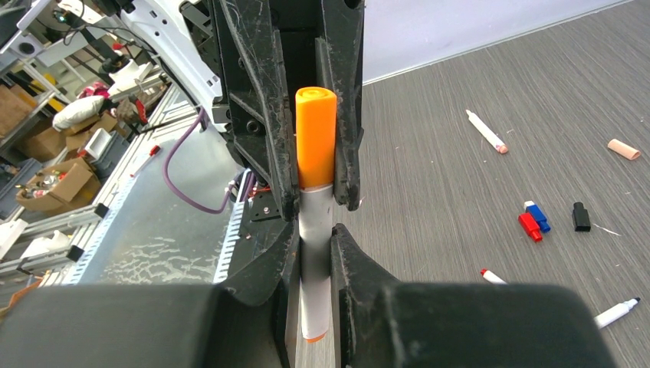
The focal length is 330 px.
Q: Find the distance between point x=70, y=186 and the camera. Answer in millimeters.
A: about 2528 mm
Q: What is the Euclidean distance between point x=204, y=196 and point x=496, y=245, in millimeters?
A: about 530 mm
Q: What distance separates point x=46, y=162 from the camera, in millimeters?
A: about 3455 mm
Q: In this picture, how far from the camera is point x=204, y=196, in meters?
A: about 0.673 m
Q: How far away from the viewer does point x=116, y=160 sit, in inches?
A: about 116.8 in
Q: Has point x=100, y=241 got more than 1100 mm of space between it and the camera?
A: no
